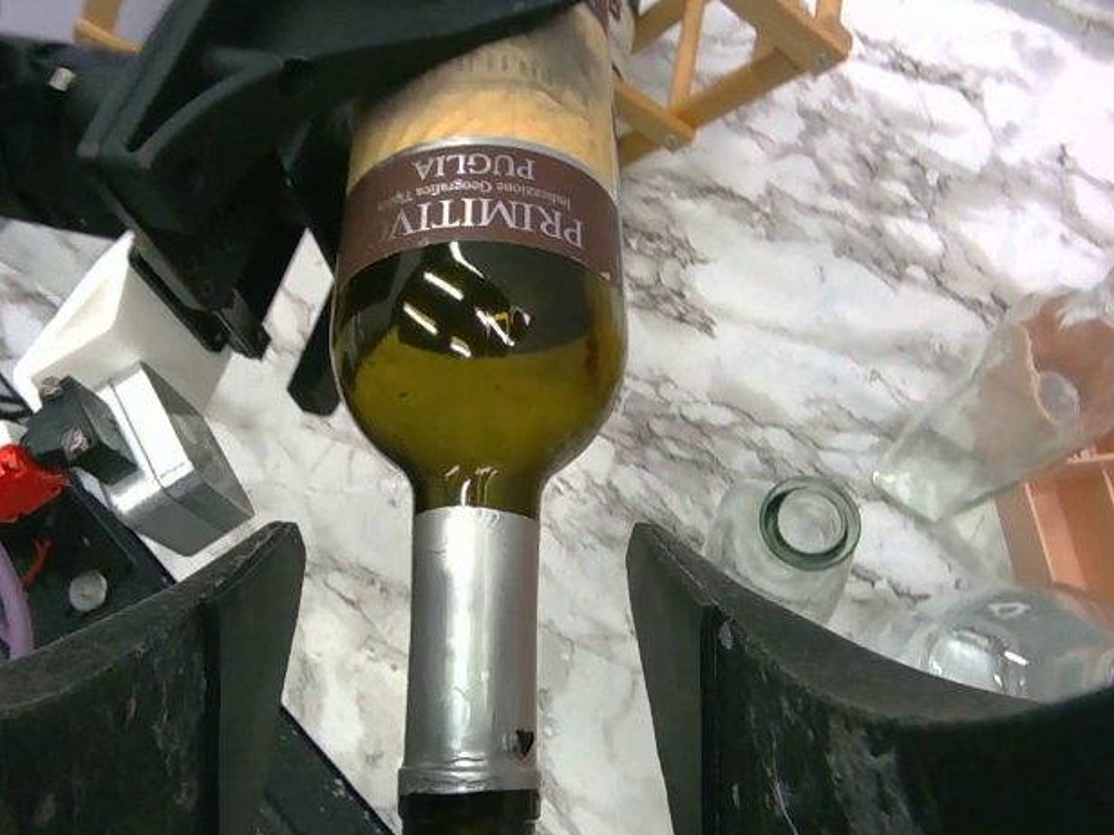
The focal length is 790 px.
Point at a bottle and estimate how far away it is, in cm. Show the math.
Location: (478, 311)
Opposite edges: (360, 428), (599, 428)
Span in pixels = 599 - 360 = 239 px
True span: about 5.5 cm
Distance = focal length * true span / span in pixels = 790 * 5.5 / 239 = 18.2 cm
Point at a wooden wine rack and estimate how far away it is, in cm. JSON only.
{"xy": [803, 40], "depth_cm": 38.9}
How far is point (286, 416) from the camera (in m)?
0.582
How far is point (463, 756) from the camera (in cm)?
15.0
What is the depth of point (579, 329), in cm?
17.3
